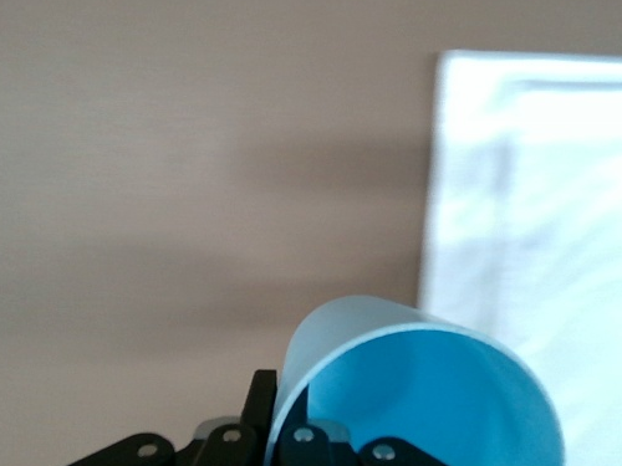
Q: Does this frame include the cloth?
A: Yes
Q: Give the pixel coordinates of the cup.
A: (x=429, y=425)
